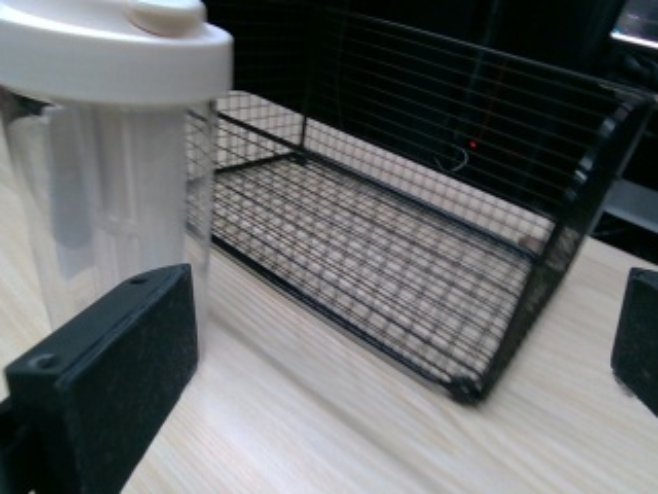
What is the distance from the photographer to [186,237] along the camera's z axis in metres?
0.20

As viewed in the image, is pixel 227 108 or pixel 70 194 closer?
pixel 70 194

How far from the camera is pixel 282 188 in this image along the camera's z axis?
459 mm

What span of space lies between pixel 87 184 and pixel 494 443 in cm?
22.7

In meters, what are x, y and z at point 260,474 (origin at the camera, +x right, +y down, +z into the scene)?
(-0.031, 0.103, 0.204)

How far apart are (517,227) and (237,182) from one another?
0.30m

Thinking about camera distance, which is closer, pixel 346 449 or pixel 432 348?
pixel 346 449

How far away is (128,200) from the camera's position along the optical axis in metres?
0.17

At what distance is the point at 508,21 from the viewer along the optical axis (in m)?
1.58

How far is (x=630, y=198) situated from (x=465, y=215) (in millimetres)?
1613

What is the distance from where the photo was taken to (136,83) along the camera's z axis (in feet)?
0.47

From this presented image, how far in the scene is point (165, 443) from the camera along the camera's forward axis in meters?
0.21

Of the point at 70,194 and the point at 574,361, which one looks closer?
the point at 70,194

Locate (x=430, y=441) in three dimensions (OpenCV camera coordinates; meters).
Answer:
(0.054, 0.102, 0.230)

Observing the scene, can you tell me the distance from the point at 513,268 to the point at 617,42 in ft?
5.41

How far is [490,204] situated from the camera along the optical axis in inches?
20.05

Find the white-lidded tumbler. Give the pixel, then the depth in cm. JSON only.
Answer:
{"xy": [99, 163], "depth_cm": 16.0}

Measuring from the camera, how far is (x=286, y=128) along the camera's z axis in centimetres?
62.4
